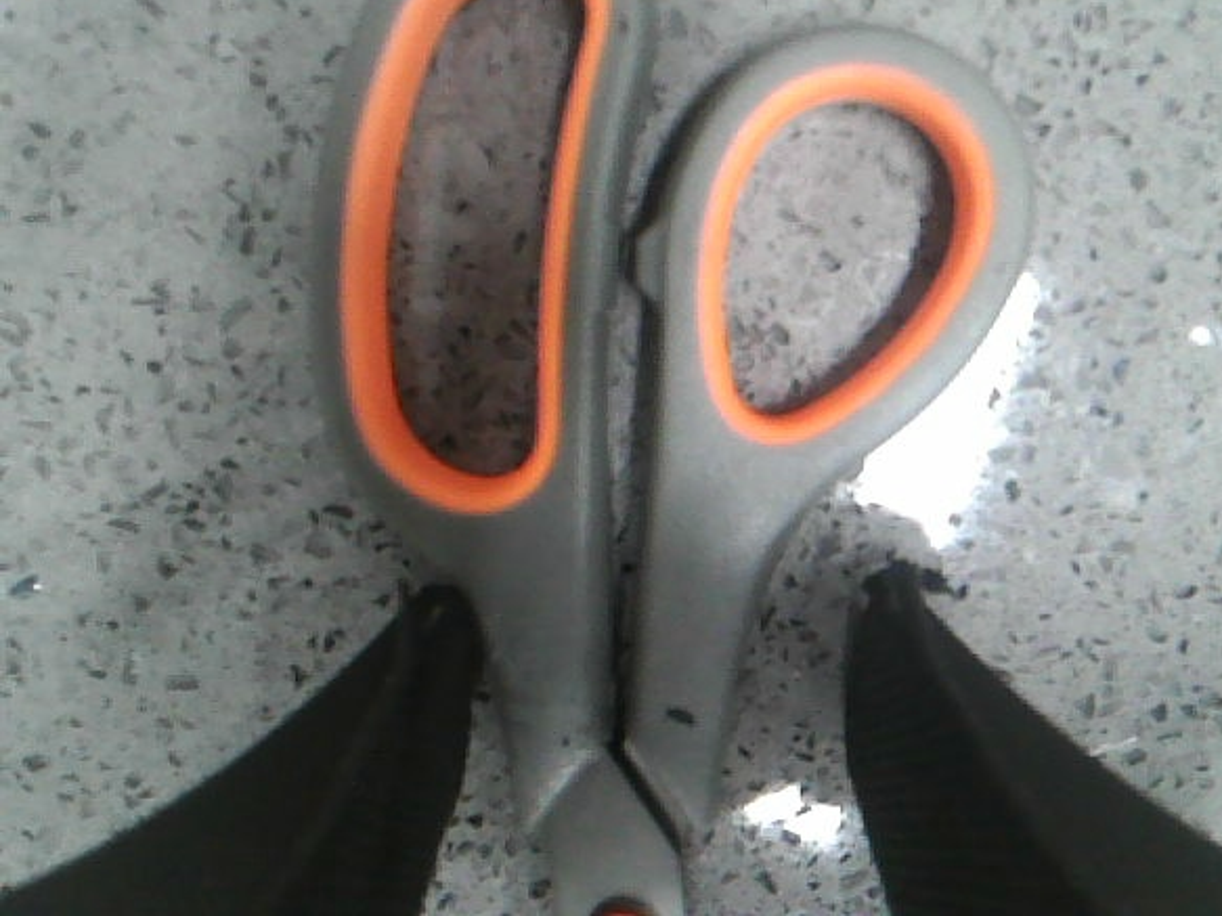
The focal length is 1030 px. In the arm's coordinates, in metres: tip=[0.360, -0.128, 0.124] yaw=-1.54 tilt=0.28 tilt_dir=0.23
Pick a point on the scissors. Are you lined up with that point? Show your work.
Scissors: pixel (613, 795)
Where the gripper would land: (669, 658)
Error right in the picture: about -0.005 m
Error up in the picture: about -0.016 m
Picture right, in the arm's axes = (cos(yaw), sin(yaw)) = (cos(-1.54), sin(-1.54)) = (0.031, -1.000)
Picture up, in the arm's axes = (-sin(yaw), cos(yaw)) = (1.000, 0.031)
Move = error right * picture right + error up * picture up = -0.005 * (0.031, -1.000) + (-0.016) * (1.000, 0.031) = (-0.016, 0.005) m
New position = tip + move = (0.360, -0.128) + (-0.016, 0.005) = (0.344, -0.123) m
Distance to move = sqrt((-0.016)^2 + 0.005^2) = 0.017 m
Lined up (within 0.02 m)? 0.017 < 0.02, so yes
